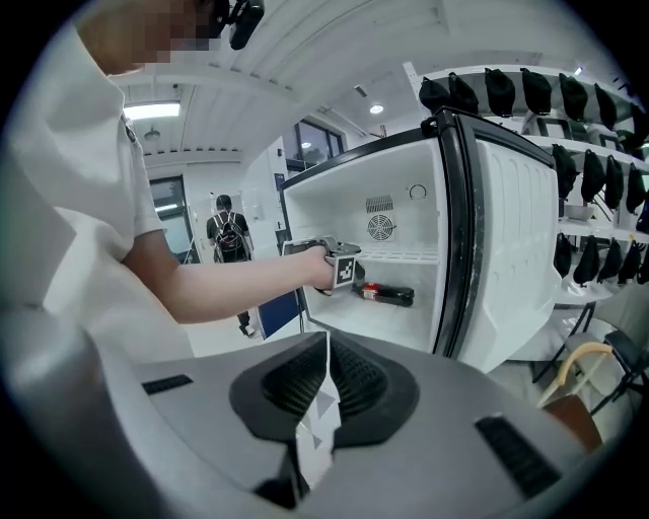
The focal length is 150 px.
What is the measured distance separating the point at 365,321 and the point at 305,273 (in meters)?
0.288

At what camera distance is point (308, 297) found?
484mm

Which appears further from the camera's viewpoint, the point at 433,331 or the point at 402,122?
the point at 402,122

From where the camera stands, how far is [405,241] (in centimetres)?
42.6

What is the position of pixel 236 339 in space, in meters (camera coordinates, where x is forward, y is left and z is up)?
(1.617, 1.138, -1.003)

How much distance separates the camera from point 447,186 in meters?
0.173

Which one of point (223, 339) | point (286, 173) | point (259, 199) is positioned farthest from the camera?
point (286, 173)

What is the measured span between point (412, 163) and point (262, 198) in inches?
132.59

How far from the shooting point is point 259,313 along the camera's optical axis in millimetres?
676

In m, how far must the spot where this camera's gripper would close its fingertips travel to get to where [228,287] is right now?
0.145

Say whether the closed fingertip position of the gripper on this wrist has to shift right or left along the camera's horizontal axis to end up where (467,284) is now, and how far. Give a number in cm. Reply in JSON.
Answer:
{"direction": "right", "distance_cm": 19.0}

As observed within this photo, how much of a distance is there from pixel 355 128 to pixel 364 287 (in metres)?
6.430

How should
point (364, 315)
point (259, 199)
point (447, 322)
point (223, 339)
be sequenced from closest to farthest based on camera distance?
1. point (447, 322)
2. point (364, 315)
3. point (223, 339)
4. point (259, 199)

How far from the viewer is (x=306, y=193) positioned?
1.331ft

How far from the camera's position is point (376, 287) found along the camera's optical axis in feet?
1.606

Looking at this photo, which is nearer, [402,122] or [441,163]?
[441,163]

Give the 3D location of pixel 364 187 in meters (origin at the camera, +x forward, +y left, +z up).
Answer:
(0.426, -0.106, 0.211)

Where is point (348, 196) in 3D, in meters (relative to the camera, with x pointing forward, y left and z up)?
(0.502, -0.067, 0.213)

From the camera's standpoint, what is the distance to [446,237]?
19.6 cm

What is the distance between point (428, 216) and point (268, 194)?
3.434 metres

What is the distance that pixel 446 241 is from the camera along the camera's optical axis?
0.648ft

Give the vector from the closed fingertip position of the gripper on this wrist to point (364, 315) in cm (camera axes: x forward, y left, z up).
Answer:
(34.1, -11.7, -12.3)

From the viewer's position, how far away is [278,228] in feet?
10.752

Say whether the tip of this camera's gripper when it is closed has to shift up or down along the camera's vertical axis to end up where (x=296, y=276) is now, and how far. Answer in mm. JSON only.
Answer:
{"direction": "up", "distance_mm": 26}

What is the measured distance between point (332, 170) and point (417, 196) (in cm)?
24.6

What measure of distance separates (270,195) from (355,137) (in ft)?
14.860

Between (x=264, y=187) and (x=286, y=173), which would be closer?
(x=264, y=187)
